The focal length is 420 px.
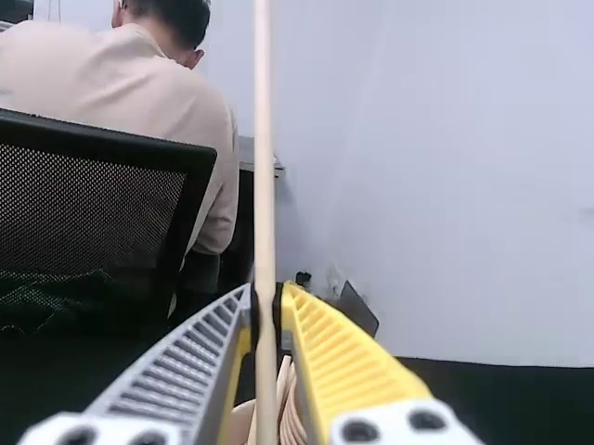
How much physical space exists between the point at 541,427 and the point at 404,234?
66.6 centimetres

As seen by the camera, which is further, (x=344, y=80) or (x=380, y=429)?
(x=344, y=80)

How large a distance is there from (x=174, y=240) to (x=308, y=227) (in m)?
1.022

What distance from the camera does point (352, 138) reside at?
143.8cm

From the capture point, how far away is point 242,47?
1.457 metres

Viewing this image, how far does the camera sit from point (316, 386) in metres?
0.088

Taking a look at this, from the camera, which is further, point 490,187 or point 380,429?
point 490,187

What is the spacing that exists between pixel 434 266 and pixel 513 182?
0.265 metres

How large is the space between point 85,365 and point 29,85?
38.0 centimetres

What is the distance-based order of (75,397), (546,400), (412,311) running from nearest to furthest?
(75,397)
(546,400)
(412,311)

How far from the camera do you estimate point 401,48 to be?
4.073 ft

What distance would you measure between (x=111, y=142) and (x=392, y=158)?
0.894 m

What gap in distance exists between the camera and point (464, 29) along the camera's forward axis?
1023 millimetres

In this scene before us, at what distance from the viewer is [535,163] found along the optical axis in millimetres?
801

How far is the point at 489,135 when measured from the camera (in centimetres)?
90.5

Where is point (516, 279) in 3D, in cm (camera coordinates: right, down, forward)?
(43.3, 11.9, 80.0)

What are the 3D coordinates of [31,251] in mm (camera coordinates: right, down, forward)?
(-304, 42, 504)

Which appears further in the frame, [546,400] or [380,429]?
[546,400]

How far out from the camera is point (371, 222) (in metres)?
1.264

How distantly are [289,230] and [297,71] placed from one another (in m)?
0.568

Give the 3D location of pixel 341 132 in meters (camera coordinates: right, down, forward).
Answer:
(0.187, -0.293, 1.458)

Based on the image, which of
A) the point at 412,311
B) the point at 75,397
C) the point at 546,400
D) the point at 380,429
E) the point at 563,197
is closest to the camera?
the point at 380,429

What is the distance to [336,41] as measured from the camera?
55.44 inches
